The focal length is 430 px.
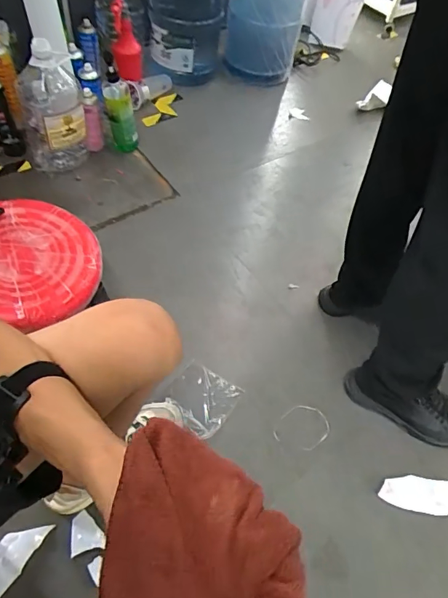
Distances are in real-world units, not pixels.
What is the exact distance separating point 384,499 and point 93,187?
1.06m

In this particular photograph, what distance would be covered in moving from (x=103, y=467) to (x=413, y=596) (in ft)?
2.35

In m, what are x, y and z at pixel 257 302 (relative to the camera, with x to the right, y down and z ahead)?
(0.084, 0.009, 1.081)

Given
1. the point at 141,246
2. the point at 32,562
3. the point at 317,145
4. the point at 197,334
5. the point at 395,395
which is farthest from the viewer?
the point at 317,145

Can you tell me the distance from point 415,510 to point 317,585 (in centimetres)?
24.1

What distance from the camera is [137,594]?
0.24m

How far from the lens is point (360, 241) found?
99.7 cm

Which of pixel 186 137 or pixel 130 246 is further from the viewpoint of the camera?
pixel 186 137

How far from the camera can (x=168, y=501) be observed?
0.847ft

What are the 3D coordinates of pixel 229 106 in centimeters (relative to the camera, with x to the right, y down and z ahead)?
(2.1, -69.0, 154.9)

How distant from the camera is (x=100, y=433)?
12.79 inches

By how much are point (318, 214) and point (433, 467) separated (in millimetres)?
707

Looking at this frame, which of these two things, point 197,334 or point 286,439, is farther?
point 197,334

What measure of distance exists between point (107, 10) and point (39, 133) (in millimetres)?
537

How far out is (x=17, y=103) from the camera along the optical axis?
121.5cm

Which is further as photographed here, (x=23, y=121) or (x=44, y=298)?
(x=23, y=121)

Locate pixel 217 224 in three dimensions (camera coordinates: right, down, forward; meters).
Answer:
(-0.018, -0.203, 1.179)

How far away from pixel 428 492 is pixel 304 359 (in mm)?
355

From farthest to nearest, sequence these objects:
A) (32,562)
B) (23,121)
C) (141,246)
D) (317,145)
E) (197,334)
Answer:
(317,145) → (23,121) → (141,246) → (197,334) → (32,562)

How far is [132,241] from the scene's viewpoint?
112.5 cm

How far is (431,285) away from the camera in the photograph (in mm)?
748

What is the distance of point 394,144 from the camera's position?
840 millimetres

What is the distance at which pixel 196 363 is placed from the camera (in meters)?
0.97
